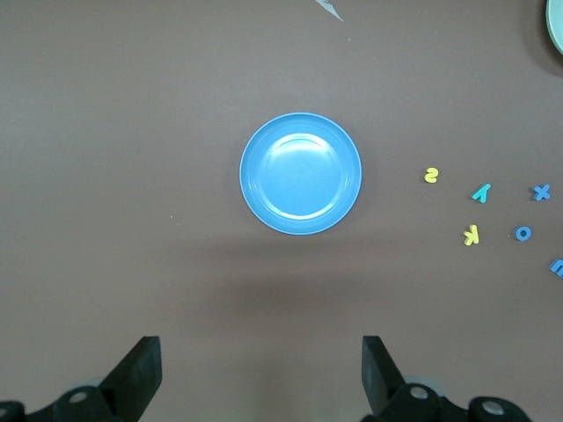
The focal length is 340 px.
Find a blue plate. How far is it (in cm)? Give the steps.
Pixel: (300, 163)
Endpoints: (239, 173), (361, 173)
Apparent span = 361 - 239 = 122 px
True span ≈ 19.7 cm
Depth = focal length · true span / apparent span = 340 · 19.7 / 122 = 54.9 cm
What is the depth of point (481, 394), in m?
0.63
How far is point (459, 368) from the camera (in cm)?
62.0
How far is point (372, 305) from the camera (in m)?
0.61
